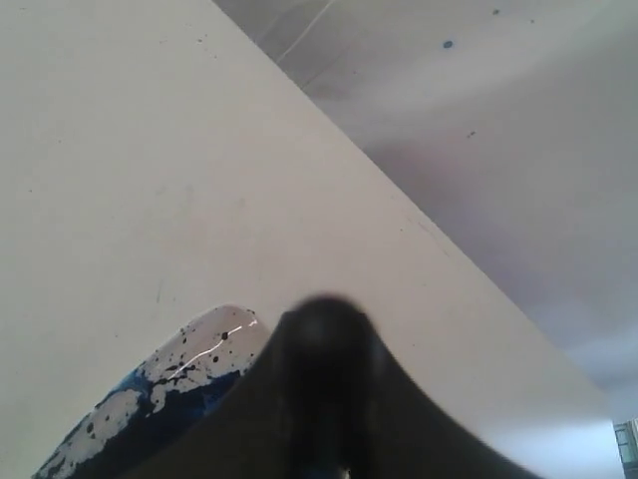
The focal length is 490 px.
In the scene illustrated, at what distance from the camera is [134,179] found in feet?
1.176

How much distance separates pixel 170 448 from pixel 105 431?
226 mm

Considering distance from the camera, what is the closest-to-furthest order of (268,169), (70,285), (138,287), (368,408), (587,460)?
(368,408), (70,285), (138,287), (268,169), (587,460)

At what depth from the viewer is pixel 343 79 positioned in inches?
25.33

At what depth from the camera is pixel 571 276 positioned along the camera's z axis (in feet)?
2.457

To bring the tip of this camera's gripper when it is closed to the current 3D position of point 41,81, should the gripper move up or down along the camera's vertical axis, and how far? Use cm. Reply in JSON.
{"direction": "up", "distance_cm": 12.5}

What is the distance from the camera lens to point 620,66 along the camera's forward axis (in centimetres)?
55.1

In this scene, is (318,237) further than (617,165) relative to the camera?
No

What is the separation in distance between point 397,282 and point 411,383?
0.471 metres

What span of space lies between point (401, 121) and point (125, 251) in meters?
0.435

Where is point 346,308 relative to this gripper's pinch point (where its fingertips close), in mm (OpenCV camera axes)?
(25, 55, 344)

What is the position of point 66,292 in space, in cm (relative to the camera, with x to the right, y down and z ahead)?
(-14.4, 4.3, 28.3)

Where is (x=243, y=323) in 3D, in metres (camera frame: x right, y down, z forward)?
(-0.052, 0.075, 0.343)

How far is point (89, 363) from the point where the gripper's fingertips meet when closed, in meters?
0.206

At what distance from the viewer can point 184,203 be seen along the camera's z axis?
0.384 metres

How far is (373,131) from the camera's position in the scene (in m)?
0.675

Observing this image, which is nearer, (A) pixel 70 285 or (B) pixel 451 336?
(A) pixel 70 285

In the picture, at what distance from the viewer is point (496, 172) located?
66.5cm

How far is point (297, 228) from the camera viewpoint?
47.3cm

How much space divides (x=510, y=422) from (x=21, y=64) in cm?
59.5

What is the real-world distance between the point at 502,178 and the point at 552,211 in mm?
88

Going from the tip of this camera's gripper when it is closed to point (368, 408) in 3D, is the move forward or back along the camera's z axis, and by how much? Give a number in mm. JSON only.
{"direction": "back", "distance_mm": 40}

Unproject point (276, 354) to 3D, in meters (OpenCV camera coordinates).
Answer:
(-0.008, 0.026, 0.093)

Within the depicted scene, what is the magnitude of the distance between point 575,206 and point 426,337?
0.308 meters

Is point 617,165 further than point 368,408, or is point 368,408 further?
point 617,165

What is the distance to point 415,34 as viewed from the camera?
1.936ft

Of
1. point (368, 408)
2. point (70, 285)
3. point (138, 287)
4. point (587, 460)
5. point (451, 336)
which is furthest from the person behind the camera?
point (587, 460)
